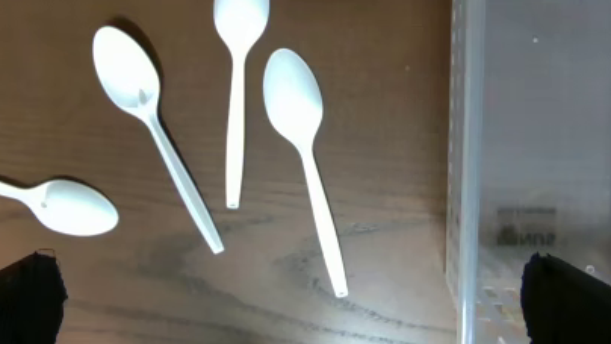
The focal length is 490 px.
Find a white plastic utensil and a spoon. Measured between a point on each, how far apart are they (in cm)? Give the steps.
White plastic utensil: pixel (123, 62), depth ≈ 32.5 cm
Spoon: pixel (73, 208), depth ≈ 34.1 cm
Gap across the image ≈ 10.7 cm
Depth gap = 34.1 - 32.5 = 1.6 cm
Straight-line distance = sqrt(gap across the image^2 + depth gap^2) = sqrt(10.7^2 + 1.6^2) = 10.8 cm
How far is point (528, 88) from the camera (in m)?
0.311
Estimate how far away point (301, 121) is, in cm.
32.4
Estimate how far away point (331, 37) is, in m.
0.323
